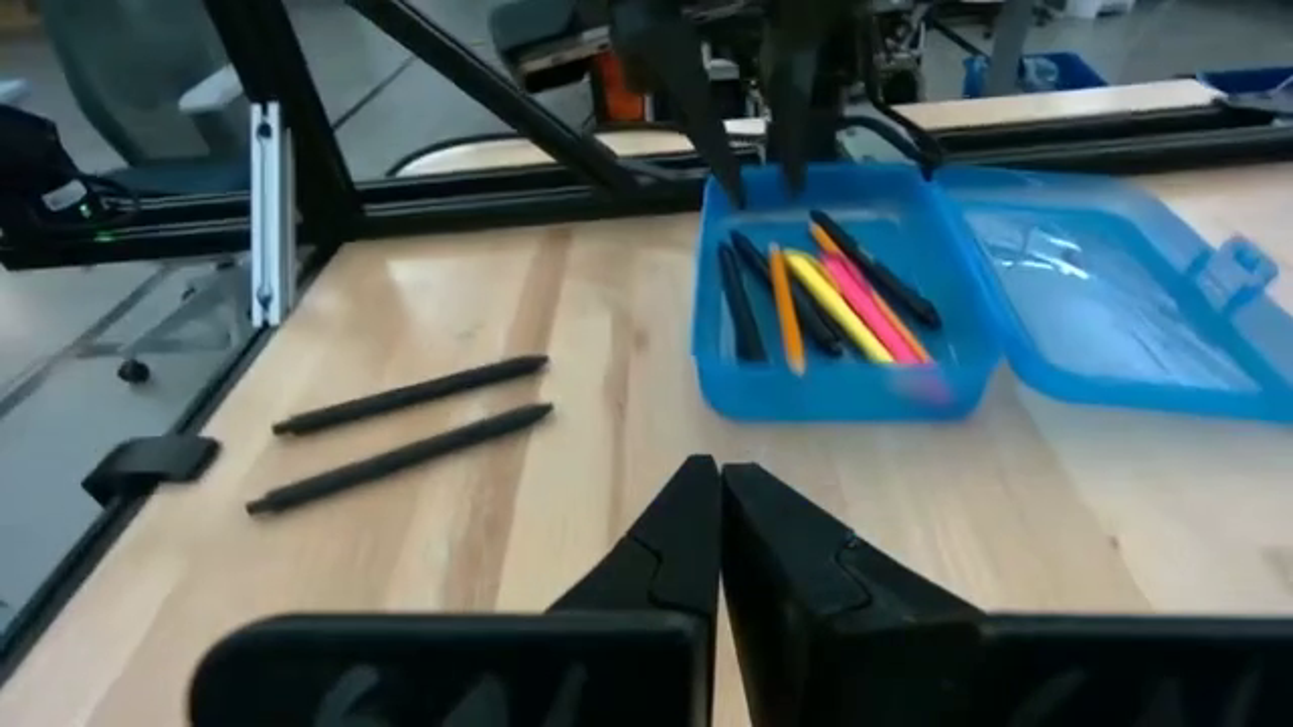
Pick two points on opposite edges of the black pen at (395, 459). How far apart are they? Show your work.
Real size ≈ 14.4 cm
Edge pixels: (249, 510), (551, 406)
Size in pixels = √((551 - 249)² + (510 - 406)²) = 319 px
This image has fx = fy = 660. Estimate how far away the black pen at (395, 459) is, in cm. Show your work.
Distance = focal length × real size / size in pixels = 660 × 14.4 / 319 = 29.8 cm
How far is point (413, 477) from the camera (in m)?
0.306
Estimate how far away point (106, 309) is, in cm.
211.9
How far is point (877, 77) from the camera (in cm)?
45.0
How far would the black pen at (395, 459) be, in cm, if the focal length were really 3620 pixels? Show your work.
Distance = focal length × real size / size in pixels = 3620 × 14.4 / 319 = 163.4 cm
